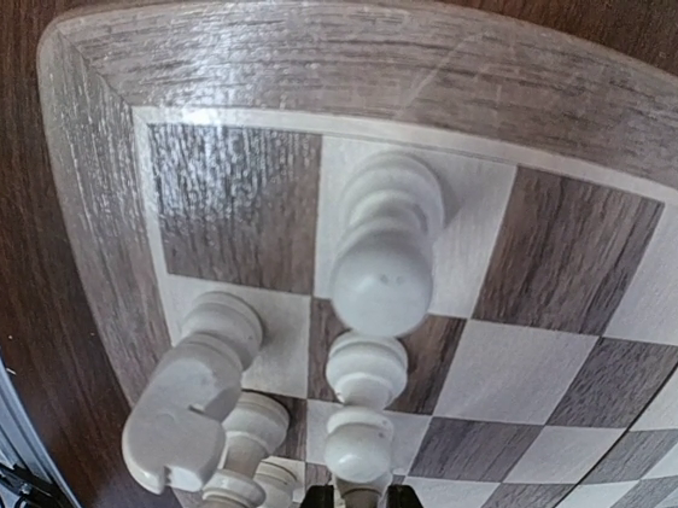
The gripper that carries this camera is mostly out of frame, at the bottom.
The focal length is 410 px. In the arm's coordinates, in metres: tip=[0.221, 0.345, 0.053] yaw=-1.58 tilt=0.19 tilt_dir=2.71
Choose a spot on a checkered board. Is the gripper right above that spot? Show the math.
Checkered board: at (562, 415)
Spot straight below the gripper: (364, 454)
Gap right in the picture ≈ 0.049 m
Gap up in the picture ≈ 0.018 m
Picture right, in the arm's axes = (cos(yaw), sin(yaw)) = (cos(-1.58), sin(-1.58)) = (-0.009, -1.000)
Picture up, in the arm's axes = (-sin(yaw), cos(yaw)) = (1.000, -0.009)
Move = gap right × picture right + gap up × picture up = 0.049 × (-0.009, -1.000) + 0.018 × (1.000, -0.009) = (0.018, -0.049) m
New position = tip + move = (0.221, 0.345) + (0.018, -0.049) = (0.239, 0.296) m
Length of the move = √(0.018² + (-0.049)²) = 0.052 m
Lined up (within 0.02 m)? 0.052 ≥ 0.02, so no
